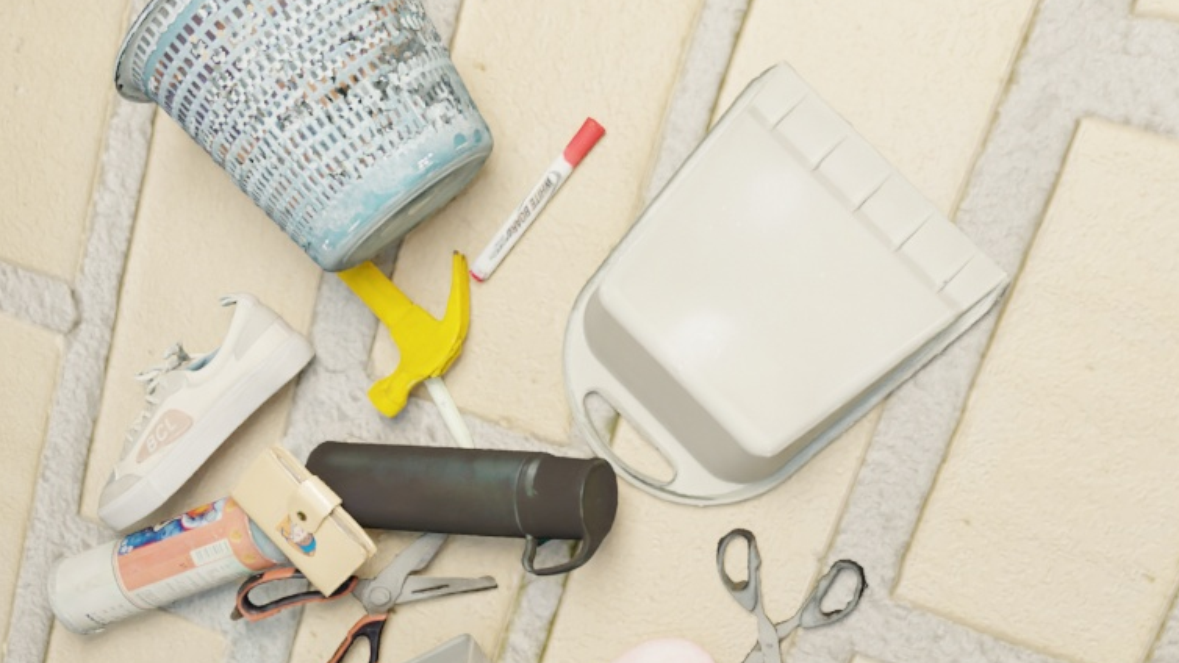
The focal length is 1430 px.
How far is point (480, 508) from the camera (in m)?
1.036
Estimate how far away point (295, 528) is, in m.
1.092
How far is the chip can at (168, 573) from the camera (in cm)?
120.7
